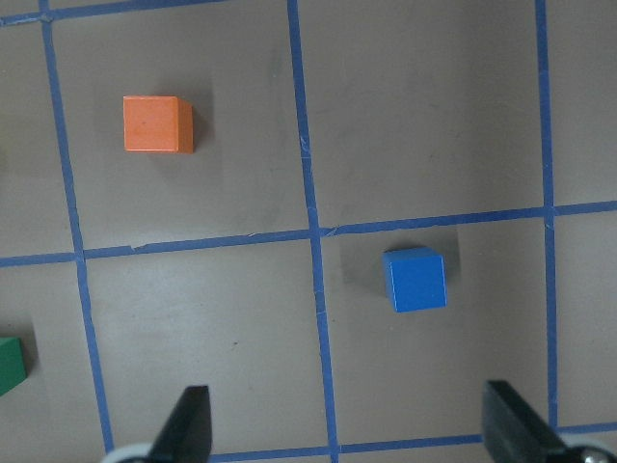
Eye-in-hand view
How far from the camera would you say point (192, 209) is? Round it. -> Around 46 cm.
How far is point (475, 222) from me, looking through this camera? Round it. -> That's 45 cm.
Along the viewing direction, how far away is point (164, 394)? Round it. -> The depth is 48 cm.
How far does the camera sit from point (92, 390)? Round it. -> Depth: 48 cm.
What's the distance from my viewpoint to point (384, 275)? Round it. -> Approximately 46 cm.
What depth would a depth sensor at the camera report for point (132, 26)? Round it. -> Maybe 44 cm.
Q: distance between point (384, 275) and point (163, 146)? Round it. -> About 25 cm apart.
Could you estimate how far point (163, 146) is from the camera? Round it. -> Roughly 40 cm from the viewpoint.
